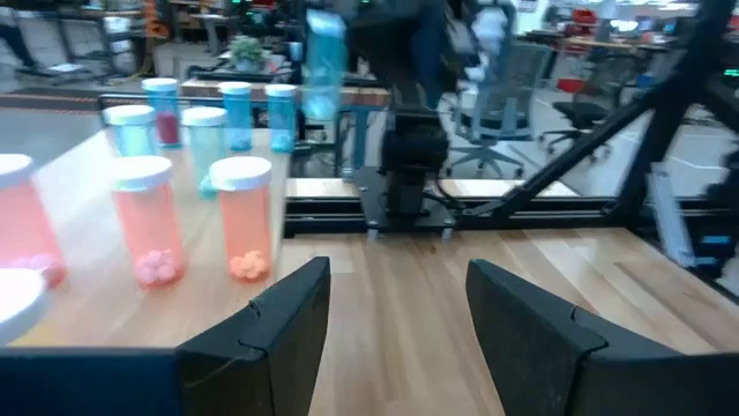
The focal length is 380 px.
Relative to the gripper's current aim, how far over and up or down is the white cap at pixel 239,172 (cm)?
Left by 7.0 cm / up by 1.4 cm

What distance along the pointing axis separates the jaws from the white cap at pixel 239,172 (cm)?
6.7 cm

